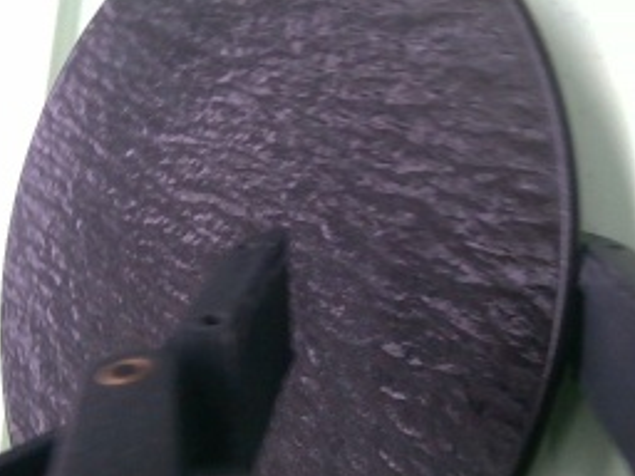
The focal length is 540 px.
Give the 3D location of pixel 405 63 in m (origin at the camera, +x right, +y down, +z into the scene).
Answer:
(0.019, -0.038, 0.116)

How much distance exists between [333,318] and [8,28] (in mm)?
292

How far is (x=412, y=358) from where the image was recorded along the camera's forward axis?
0.325 ft

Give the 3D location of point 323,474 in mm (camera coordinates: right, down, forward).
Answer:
(1, 50, 113)

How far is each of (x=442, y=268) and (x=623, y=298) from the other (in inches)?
1.32

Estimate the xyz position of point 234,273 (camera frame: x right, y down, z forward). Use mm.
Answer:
(-14, 6, 91)

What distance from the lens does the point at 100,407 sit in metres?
0.066

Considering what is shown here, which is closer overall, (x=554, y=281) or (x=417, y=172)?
(x=554, y=281)

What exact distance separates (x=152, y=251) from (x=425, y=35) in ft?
0.371

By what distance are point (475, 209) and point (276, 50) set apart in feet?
0.276

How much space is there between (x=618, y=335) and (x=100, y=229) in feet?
0.584

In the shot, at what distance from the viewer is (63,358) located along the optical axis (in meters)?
0.206

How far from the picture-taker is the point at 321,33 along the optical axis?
139mm

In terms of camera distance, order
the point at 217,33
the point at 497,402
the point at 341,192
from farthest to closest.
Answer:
the point at 217,33 > the point at 341,192 > the point at 497,402

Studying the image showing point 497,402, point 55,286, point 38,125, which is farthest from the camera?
point 38,125

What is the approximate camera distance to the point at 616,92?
10.5 centimetres

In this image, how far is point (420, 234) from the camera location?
0.102m

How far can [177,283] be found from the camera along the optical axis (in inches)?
6.78

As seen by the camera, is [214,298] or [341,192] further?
[341,192]

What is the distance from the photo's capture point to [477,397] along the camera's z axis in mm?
90

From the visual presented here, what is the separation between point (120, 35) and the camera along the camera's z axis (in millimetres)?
210

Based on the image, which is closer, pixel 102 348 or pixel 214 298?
pixel 214 298

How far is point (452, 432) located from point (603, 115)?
0.071 m
